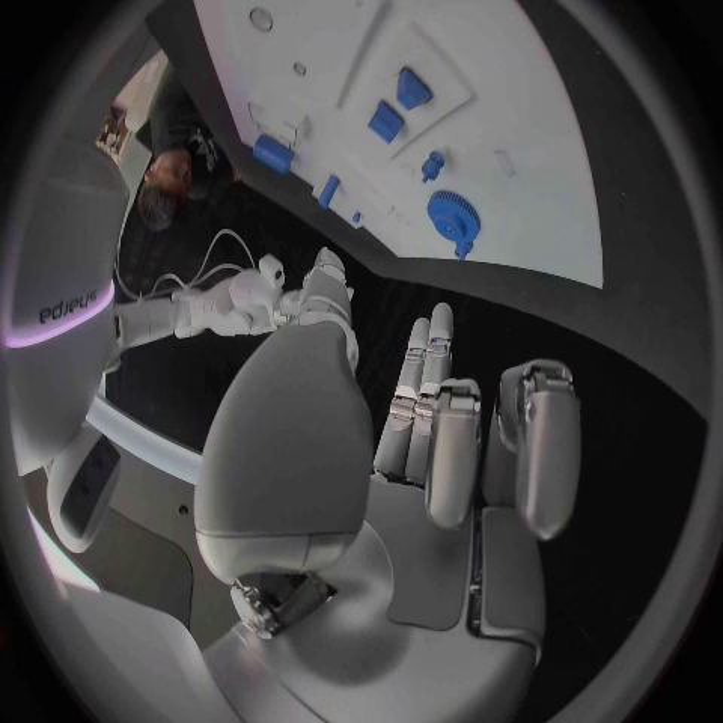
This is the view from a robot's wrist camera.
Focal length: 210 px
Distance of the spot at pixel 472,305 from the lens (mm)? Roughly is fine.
596 mm
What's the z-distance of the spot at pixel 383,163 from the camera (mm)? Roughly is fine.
178 mm
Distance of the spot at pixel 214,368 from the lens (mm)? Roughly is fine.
1010 mm
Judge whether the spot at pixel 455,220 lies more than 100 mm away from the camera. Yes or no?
yes
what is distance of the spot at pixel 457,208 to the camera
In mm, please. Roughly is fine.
163 mm
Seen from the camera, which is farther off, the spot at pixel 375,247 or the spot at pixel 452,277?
the spot at pixel 375,247
